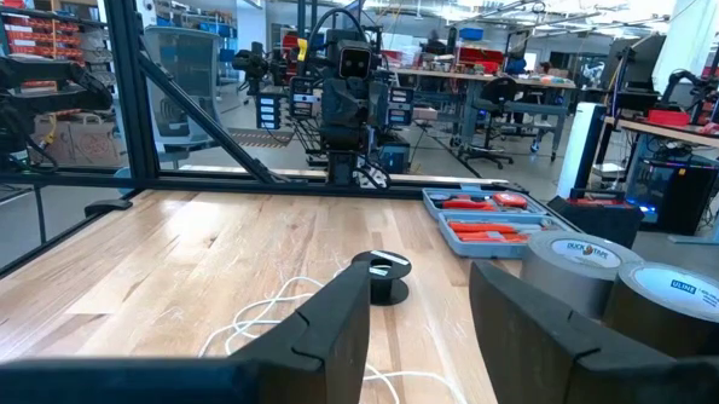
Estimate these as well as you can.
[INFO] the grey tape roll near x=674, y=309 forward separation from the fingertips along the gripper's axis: 17.6 centimeters
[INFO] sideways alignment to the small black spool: Left 0.8 centimeters
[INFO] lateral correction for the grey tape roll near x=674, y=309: Right 23.0 centimeters
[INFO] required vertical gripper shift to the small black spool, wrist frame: Down 17.0 centimeters
